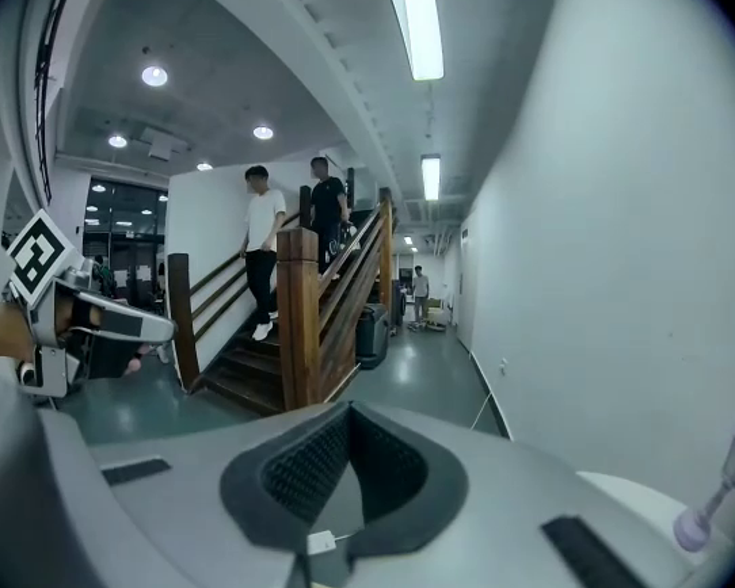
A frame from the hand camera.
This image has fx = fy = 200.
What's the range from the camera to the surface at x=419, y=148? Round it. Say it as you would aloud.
Two hundred thirteen centimetres.
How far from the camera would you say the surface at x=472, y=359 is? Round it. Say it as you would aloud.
Two hundred forty-one centimetres.
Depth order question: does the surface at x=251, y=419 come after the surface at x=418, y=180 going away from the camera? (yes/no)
No.
